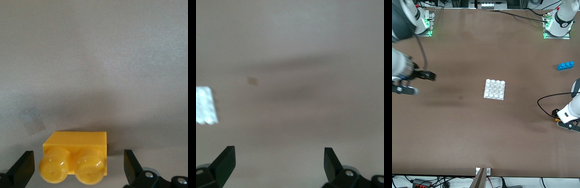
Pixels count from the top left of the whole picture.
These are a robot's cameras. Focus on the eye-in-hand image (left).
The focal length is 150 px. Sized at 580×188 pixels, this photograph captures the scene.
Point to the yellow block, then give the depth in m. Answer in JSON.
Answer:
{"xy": [75, 156], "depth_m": 0.142}

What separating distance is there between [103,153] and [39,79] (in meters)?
0.11

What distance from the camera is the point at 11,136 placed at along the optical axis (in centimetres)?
18.1

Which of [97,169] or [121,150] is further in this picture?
[121,150]

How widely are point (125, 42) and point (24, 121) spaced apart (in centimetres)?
14.9

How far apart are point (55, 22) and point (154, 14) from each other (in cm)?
10.8

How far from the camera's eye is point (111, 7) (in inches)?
6.50

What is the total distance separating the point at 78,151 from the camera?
0.14 m

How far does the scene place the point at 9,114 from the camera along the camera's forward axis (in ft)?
0.59

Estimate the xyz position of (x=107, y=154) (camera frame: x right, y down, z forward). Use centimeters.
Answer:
(1.6, 7.1, 17.8)

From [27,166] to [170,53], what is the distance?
183 mm

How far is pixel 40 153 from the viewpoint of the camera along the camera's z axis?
181 millimetres

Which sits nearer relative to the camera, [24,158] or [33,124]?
[24,158]

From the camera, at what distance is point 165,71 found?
0.551 feet

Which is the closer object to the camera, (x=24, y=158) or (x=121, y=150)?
(x=24, y=158)

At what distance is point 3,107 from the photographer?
0.586ft

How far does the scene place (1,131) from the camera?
18.1 centimetres

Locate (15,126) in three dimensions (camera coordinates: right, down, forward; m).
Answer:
(-0.095, 0.040, 0.180)
